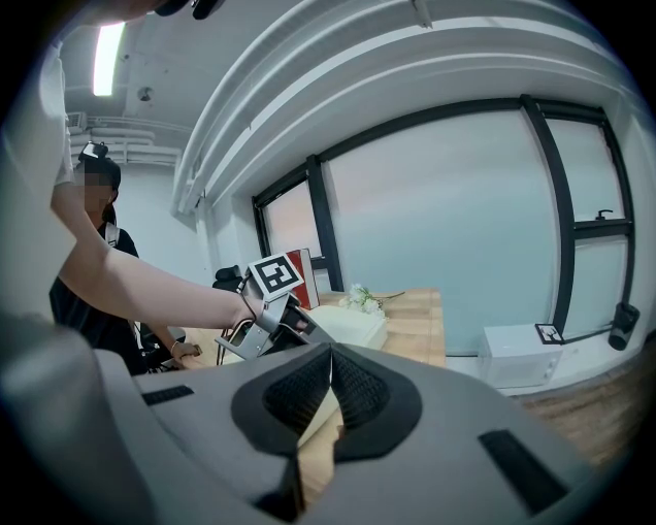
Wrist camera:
sensor-to-thick white book at (353, 323) distance (centimeters): 35.9
the spot at (290, 165) z-depth (centimeters): 121.8
the spot at (371, 336) observed depth (centimeters): 29.1
depth reading for the spot at (334, 358) (centimeters): 9.5
camera distance difference the spot at (336, 279) vs the spot at (236, 297) (centimeters): 100.5
sensor-to-spot at (216, 357) distance (centimeters): 36.7
